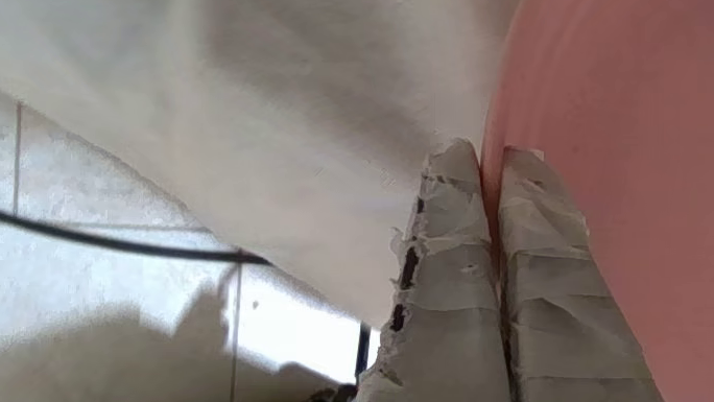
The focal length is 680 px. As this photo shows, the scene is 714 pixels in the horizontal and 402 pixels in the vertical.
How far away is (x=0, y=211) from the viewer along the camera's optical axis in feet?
1.92

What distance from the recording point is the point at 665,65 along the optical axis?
6.49 inches

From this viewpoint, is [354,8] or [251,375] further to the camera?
[251,375]

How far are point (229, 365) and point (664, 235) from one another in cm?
53.8

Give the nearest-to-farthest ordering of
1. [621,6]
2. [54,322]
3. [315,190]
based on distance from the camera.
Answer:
[621,6] < [315,190] < [54,322]

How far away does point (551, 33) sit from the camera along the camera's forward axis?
0.15 meters

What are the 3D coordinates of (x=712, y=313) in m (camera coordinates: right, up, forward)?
(0.095, -0.030, 0.173)

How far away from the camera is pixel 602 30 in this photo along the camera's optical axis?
15.7 cm

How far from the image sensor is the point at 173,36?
16.9 centimetres

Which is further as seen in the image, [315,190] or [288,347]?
[288,347]

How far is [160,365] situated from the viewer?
632 mm

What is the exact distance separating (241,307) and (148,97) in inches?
18.70

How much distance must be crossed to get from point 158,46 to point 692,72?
0.440ft

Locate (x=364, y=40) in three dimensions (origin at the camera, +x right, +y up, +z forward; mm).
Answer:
(2, 40, 173)

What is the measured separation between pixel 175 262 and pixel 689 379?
0.52m

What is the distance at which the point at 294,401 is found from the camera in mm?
671

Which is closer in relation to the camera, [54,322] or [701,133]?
[701,133]

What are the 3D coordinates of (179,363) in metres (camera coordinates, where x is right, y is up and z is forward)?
(-0.159, -0.148, 0.636)

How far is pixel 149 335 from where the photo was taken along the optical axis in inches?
24.67

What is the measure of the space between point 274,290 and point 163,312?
99 mm

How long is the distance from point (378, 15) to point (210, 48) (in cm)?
4.2

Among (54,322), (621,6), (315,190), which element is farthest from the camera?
(54,322)

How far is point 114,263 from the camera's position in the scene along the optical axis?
0.61 m
